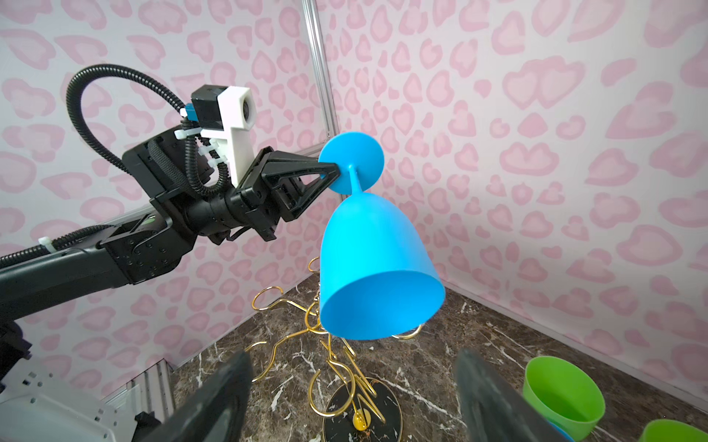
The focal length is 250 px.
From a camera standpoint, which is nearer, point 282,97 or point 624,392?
point 624,392

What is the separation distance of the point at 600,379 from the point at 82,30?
1199mm

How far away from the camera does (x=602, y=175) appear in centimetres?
42.7

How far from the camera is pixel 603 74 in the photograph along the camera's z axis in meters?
0.384

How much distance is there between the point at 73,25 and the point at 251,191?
1.968 ft

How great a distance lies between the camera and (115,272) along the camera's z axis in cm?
28.0

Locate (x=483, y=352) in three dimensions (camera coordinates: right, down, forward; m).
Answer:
(0.300, 0.278, 0.564)

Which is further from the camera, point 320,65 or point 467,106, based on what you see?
point 320,65

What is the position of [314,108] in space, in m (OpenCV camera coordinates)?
(-0.128, -0.363, 0.841)

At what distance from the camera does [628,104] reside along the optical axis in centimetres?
37.6

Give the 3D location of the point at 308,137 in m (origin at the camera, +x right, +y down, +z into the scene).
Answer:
(-0.151, -0.275, 0.852)

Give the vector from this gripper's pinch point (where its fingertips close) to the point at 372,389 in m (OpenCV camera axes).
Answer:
(0.045, 0.277, 0.422)

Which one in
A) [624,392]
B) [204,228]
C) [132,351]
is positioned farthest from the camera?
[132,351]

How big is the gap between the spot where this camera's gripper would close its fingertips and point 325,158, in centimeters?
21.2

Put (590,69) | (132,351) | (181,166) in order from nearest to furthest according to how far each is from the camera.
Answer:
1. (181,166)
2. (590,69)
3. (132,351)

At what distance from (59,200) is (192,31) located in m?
0.458

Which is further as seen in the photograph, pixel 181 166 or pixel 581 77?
pixel 581 77

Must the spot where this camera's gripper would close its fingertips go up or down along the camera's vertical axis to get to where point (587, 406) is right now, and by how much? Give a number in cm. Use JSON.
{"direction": "down", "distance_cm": 18.3}

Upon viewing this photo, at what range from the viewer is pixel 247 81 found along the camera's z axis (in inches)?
27.37

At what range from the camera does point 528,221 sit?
544 millimetres

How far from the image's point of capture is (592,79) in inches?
15.55

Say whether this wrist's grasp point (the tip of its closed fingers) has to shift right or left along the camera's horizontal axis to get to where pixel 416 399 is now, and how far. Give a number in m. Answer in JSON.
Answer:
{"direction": "right", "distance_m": 0.135}

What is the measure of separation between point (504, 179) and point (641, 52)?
252 mm

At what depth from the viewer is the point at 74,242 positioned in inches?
11.17

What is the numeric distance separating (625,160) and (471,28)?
0.347 m

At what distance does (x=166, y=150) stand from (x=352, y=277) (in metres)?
0.254

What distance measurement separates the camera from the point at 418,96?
62.2 centimetres
